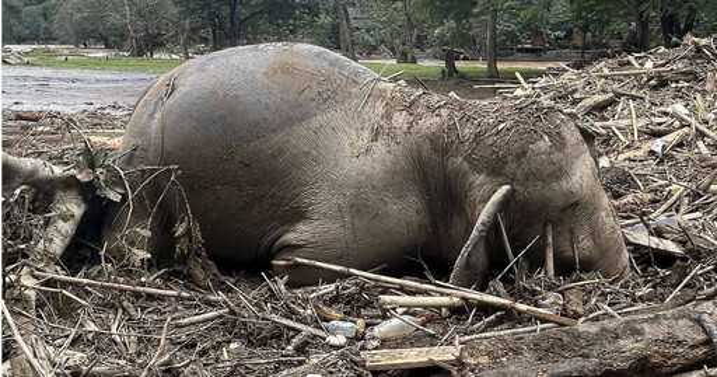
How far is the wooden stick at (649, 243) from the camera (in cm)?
559.8
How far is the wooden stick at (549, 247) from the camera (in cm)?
506.6
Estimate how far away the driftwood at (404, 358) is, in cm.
351.0
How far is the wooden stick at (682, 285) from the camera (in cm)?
450.0
